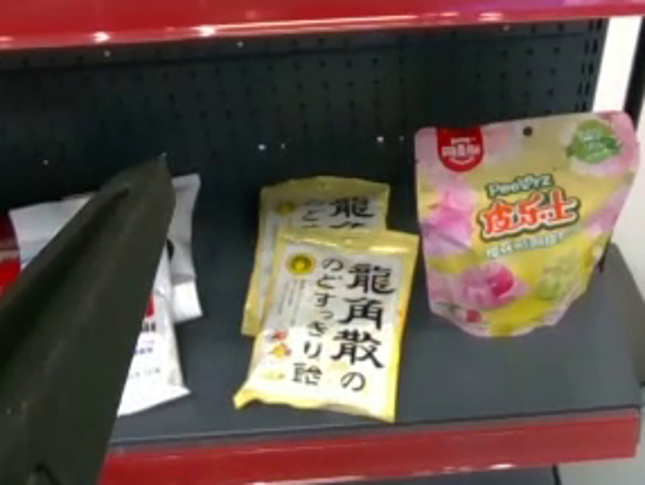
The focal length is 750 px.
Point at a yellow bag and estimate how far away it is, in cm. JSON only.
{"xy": [325, 344], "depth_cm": 62.7}
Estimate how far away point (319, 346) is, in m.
0.626
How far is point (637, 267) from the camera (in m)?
1.368
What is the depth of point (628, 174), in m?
0.574
